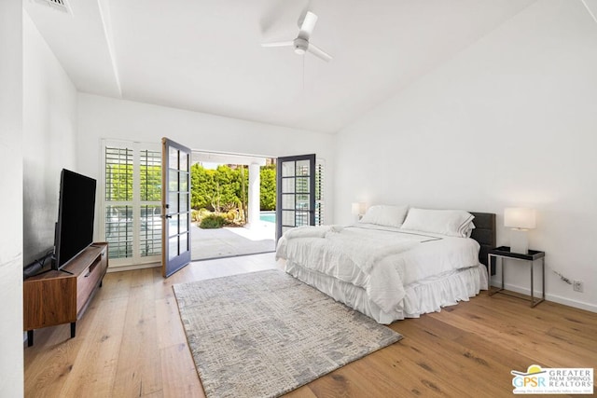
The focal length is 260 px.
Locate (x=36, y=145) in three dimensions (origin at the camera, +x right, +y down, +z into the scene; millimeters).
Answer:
(-2478, -504, 2484)

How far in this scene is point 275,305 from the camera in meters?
2.82

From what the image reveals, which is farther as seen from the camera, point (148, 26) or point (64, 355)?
point (148, 26)

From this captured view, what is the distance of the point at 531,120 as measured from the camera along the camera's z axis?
317 cm

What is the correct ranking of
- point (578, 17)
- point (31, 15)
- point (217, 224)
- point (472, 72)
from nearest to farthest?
1. point (31, 15)
2. point (578, 17)
3. point (472, 72)
4. point (217, 224)

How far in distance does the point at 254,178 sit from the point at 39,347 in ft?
25.5

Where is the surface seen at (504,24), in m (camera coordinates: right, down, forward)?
(2.64, -2.24, 3.37)

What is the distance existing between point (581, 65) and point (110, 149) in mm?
6133

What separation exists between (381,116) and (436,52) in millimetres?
1456

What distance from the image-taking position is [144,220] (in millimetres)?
4289

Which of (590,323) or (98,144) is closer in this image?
(590,323)

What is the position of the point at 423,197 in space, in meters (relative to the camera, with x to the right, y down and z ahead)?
(2.10, -0.03, 4.38)

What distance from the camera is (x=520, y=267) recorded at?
129 inches

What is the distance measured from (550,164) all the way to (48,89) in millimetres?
5586

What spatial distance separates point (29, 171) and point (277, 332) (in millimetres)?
2625

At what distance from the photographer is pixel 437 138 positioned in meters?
4.20

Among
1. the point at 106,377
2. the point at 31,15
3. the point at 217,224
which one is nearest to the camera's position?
the point at 106,377

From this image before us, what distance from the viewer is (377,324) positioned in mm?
2416

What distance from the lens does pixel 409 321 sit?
2529mm

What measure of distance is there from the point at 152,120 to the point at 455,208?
16.5 ft

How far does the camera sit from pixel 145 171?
4.31 metres

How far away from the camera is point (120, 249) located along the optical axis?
4129 mm
